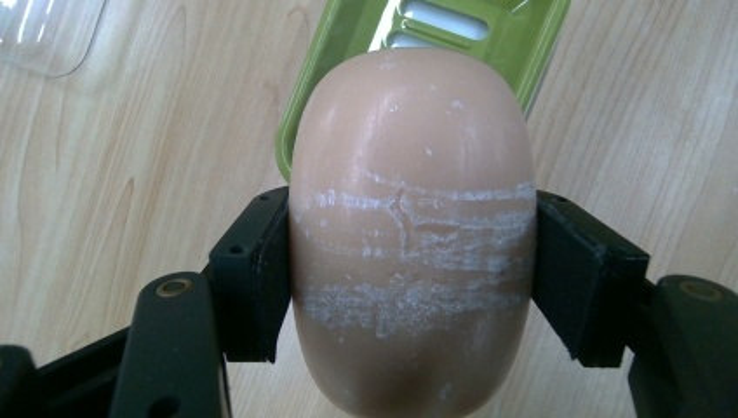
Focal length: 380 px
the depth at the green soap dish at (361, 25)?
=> 17.4 cm
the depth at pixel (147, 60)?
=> 20.3 cm
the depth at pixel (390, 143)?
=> 6.9 cm
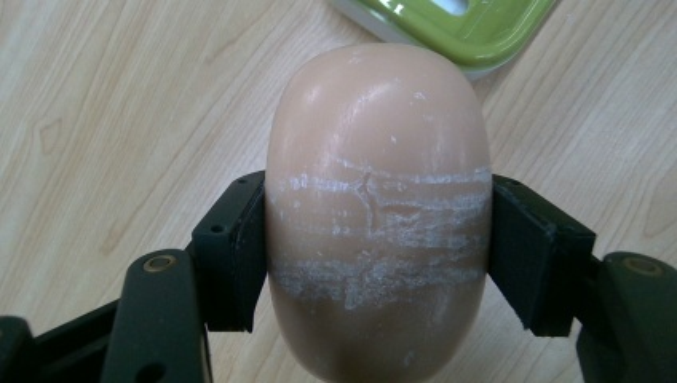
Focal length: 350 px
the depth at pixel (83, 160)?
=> 18.6 cm
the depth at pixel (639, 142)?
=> 16.0 cm
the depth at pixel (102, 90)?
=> 18.1 cm
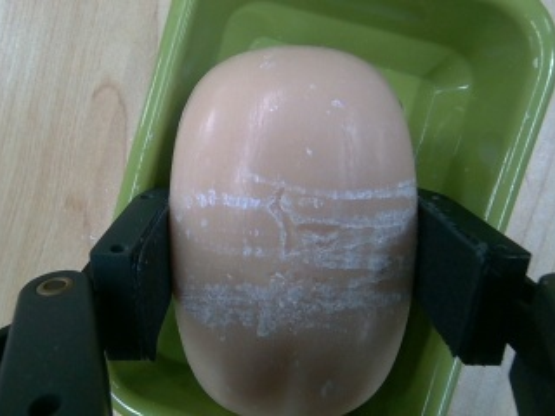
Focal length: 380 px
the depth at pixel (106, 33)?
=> 12.2 cm
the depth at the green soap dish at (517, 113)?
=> 9.0 cm
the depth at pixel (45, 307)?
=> 5.8 cm
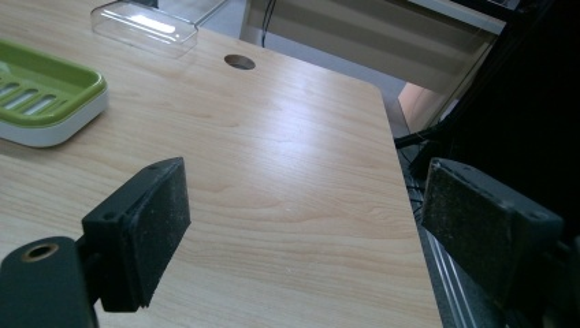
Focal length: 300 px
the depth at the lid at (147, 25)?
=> 41.7 cm
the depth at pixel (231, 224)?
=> 24.1 cm
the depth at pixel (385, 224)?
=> 28.6 cm
